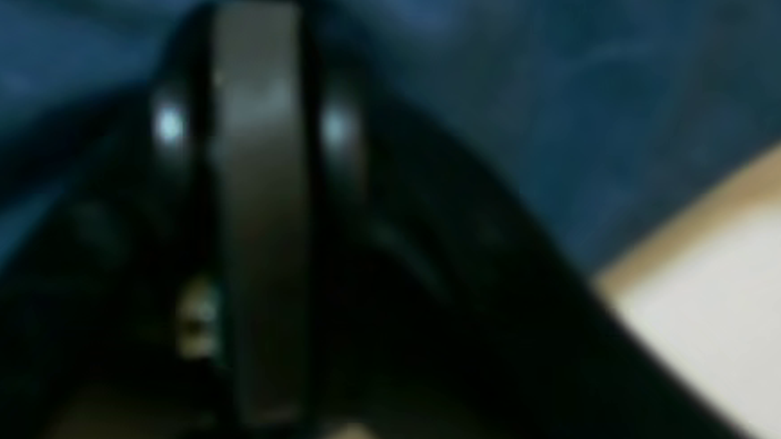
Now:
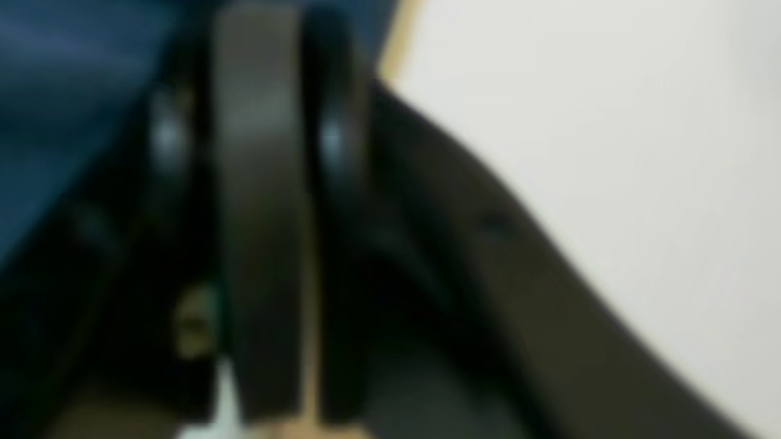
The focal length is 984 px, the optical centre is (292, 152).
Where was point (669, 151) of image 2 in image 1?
out of view
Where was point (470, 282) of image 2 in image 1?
on the gripper
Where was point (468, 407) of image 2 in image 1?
on the gripper
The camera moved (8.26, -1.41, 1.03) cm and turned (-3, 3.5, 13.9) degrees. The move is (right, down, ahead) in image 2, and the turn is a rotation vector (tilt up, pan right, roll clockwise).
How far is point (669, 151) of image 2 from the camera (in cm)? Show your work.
In image 1: out of view, so can't triangulate
Depth ≈ 12.7 cm
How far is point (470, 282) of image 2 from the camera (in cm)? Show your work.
In image 1: it moves with the camera, so can't triangulate
Depth ≈ 7.4 cm
